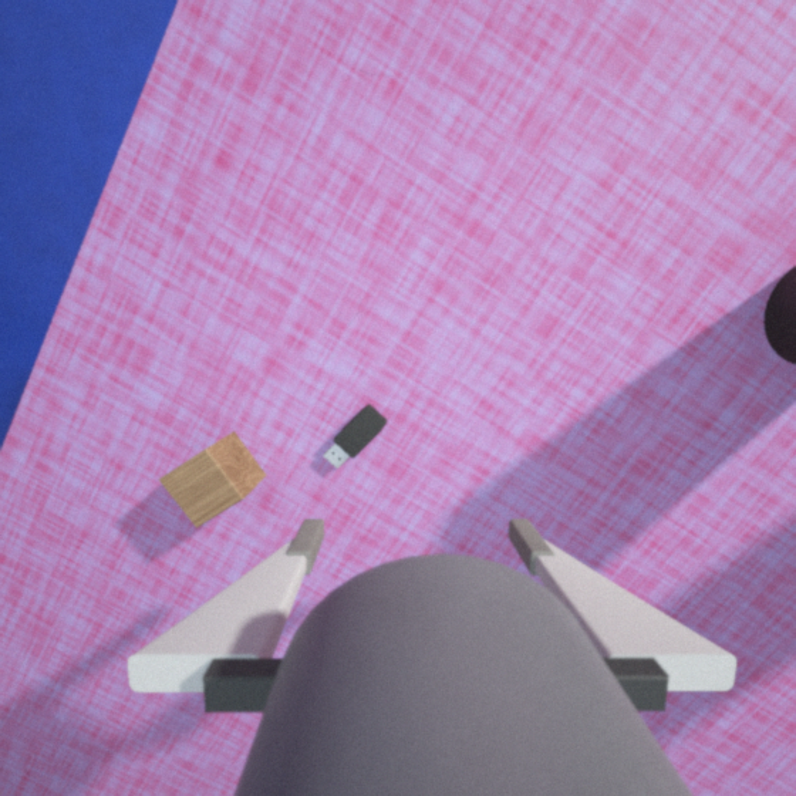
- Relative to the hand, does the plug fall on the left or right?
= left
- Side of the cube with respect to the end effector: left or right?
= left
- In the end effector's frame, what's the up/down move from the current aim to the plug (centimetres)?
= 2.5 up
- Pixel (441,267) - right of the hand or not? (Y/N)
= Y
- In end-effector terms, how much left/right and up/down until the tool tip points at pixel (474,276) (centimetres)?
= 3.5 to the right / 11.6 up
